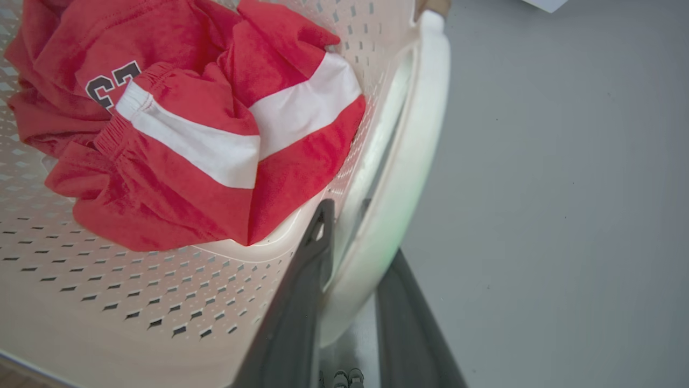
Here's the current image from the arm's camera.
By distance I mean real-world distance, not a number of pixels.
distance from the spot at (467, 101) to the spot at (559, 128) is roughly 0.176 m
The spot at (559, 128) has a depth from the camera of 0.455 m.
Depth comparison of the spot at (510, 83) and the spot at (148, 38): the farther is the spot at (510, 83).
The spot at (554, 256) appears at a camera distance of 0.445 m.
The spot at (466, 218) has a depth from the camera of 0.440 m.
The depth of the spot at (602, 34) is 0.460 m.
